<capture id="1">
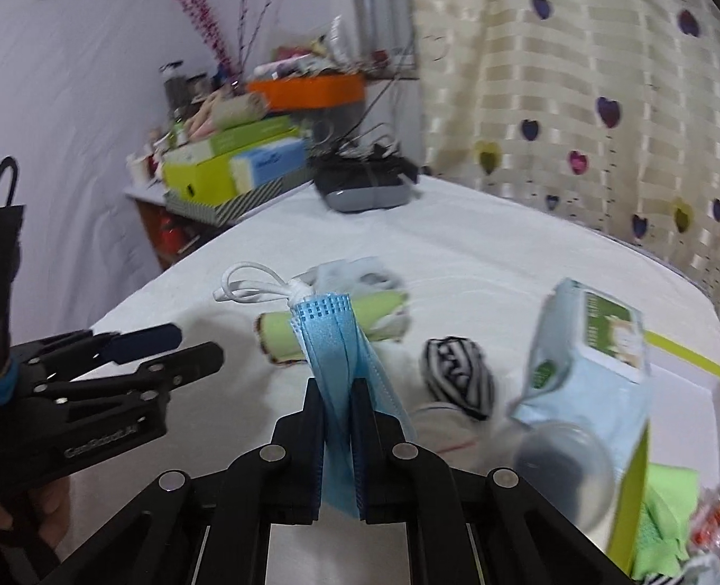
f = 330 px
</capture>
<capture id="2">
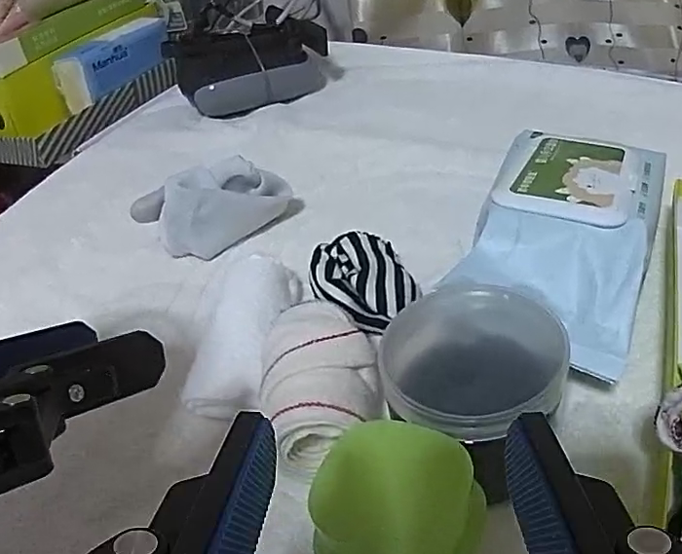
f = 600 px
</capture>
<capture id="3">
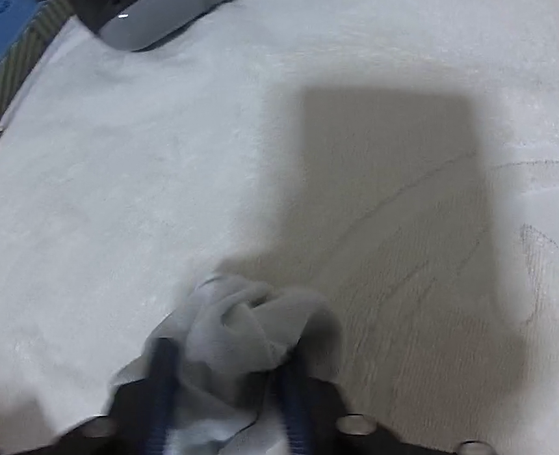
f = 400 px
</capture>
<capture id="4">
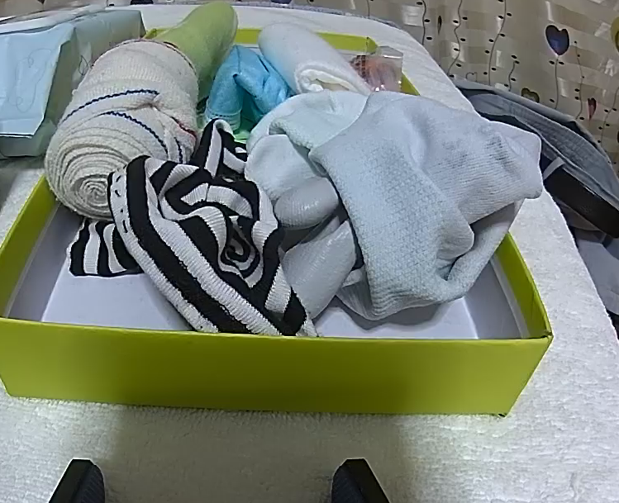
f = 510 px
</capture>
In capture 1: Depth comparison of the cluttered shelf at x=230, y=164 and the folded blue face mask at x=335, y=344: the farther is the cluttered shelf.
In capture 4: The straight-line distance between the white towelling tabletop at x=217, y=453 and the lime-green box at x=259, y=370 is 2.6 centimeters.
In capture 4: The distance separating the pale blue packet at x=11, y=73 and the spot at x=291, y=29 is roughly 14.5 centimeters.
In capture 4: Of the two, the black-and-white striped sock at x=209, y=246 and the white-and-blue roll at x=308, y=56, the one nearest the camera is the black-and-white striped sock.
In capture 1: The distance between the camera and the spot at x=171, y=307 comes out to 32.2 centimeters.
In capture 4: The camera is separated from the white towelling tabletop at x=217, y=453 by 12.2 centimeters.
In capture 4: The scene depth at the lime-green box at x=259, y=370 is 11.8 centimeters.
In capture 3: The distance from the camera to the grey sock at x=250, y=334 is 9.6 centimeters.
